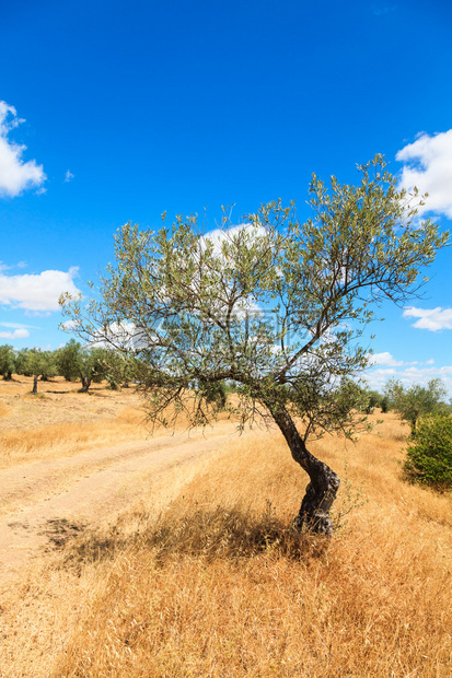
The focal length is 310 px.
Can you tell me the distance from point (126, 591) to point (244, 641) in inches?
116

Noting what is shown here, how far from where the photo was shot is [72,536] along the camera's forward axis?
10508 millimetres

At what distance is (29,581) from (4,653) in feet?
7.82

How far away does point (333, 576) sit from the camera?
7.52 m

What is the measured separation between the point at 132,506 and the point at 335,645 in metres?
9.56

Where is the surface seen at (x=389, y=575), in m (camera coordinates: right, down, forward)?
(3.95, 5.73, 7.54)

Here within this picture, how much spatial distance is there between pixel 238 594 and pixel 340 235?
8.80m

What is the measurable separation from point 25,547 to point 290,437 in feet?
29.0

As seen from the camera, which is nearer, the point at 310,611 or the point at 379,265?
the point at 310,611

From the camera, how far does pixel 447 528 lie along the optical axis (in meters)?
11.9

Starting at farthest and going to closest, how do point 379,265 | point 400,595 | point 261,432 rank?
point 261,432
point 379,265
point 400,595

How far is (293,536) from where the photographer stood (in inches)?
357

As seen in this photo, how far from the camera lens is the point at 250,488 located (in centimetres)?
1379

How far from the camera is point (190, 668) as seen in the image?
191 inches

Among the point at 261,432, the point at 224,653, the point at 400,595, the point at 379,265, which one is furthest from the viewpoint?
the point at 261,432

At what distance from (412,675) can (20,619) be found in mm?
7441

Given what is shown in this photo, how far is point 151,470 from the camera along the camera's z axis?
60.1 feet

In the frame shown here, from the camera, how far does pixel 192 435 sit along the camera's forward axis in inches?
1242

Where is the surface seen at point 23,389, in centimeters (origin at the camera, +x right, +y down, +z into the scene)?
(-3651, 918, 5616)

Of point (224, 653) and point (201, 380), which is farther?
point (201, 380)

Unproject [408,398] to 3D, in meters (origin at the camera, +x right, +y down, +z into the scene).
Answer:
(24.77, 8.09, 42.22)

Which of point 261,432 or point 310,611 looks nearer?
point 310,611

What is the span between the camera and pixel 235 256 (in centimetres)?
855
